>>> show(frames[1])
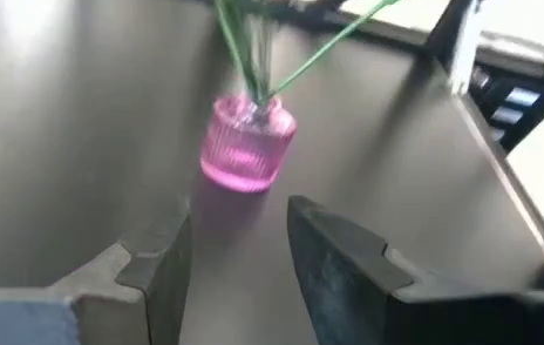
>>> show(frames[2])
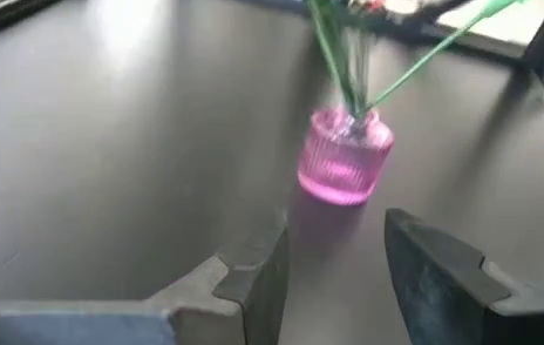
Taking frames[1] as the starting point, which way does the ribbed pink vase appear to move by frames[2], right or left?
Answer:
right
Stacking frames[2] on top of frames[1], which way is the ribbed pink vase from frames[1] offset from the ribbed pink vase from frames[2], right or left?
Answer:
left
